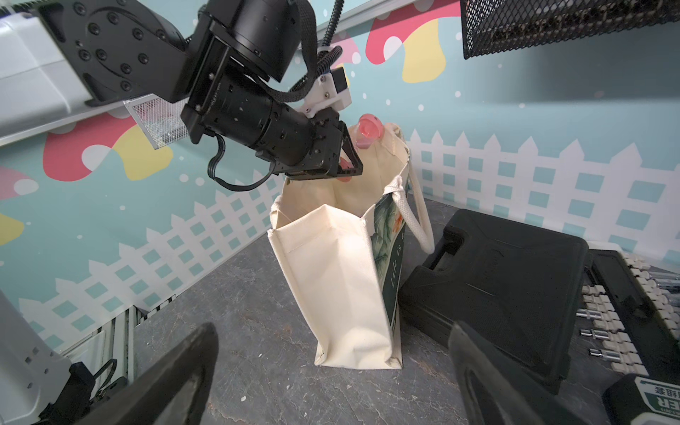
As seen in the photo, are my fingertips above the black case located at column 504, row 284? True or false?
False.
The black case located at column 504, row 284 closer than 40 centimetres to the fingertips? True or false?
True.
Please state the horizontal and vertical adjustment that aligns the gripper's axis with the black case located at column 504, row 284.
Right by 23.3 centimetres; down by 15.0 centimetres.
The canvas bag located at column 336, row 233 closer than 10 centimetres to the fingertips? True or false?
False.
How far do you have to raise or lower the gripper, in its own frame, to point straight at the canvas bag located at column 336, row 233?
Down by 5.3 centimetres.
